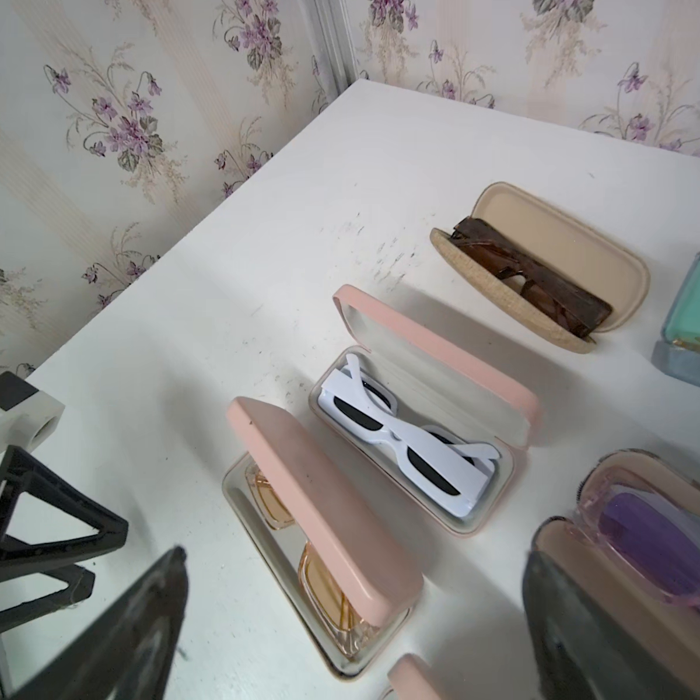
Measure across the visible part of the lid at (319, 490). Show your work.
Real size: about 16.1 cm
Endpoints: (258, 401), (402, 611)
Size in the image = sqrt((402 - 258)^2 + (611 - 401)^2) = 255 px
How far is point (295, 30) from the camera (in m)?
0.579
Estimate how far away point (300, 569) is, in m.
0.264
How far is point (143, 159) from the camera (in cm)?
51.0
